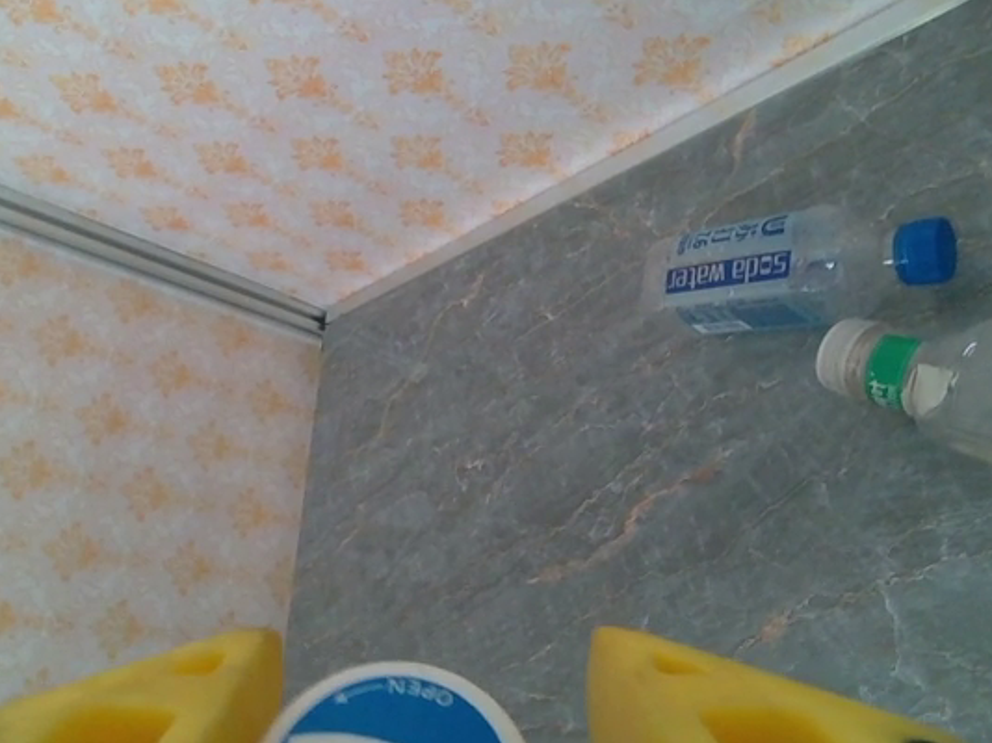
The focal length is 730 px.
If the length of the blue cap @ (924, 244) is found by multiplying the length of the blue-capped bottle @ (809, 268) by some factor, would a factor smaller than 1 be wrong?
No
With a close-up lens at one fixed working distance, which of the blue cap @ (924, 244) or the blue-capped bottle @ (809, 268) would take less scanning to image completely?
The blue cap
